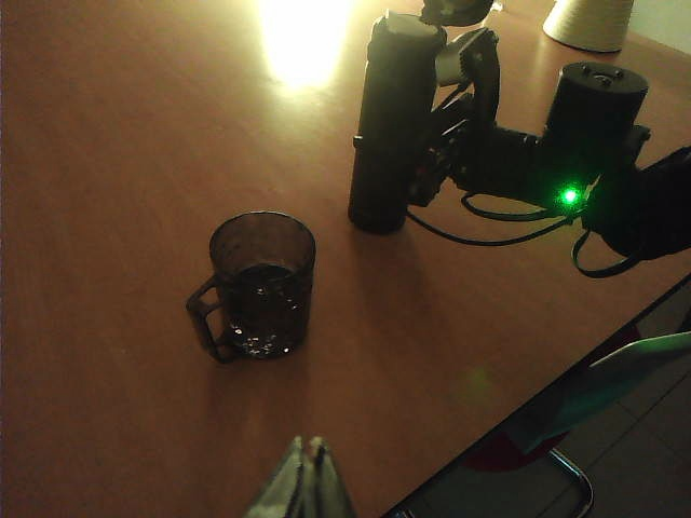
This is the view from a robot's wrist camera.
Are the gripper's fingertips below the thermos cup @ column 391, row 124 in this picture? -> yes
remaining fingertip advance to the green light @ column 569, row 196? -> ~31.2 cm
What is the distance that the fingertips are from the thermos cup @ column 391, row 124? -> ~37.4 cm
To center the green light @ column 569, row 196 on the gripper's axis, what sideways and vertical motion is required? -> right: 18.1 cm, then down: 6.9 cm
